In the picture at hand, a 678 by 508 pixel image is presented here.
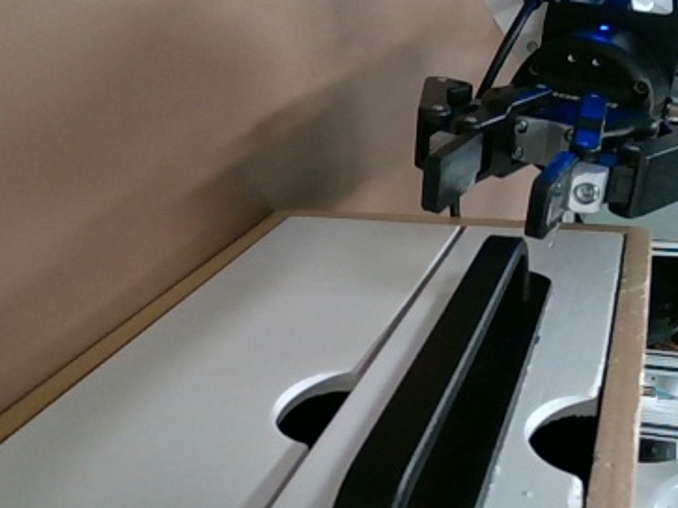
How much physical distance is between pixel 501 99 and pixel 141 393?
0.756 ft

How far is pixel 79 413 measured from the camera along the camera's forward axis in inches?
10.68

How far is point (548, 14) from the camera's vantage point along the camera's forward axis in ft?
1.183

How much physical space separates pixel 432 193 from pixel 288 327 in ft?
0.317

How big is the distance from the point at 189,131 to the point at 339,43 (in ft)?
0.606

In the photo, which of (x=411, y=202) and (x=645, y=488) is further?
(x=645, y=488)

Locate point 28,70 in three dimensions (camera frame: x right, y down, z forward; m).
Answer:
(-0.110, -0.066, 0.272)

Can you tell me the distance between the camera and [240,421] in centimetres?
25.0

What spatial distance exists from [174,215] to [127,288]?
0.148 feet

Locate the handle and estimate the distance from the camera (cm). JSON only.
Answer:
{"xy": [434, 434], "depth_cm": 17.4}

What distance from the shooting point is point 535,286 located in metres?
0.298

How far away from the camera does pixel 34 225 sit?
0.914 feet

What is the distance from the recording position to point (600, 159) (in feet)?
1.129

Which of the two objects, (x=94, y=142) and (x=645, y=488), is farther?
(x=645, y=488)

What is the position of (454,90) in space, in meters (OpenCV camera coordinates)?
(0.064, -0.089, 0.394)

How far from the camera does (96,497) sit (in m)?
0.225

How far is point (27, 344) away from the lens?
279 millimetres

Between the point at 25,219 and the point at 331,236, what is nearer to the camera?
the point at 25,219
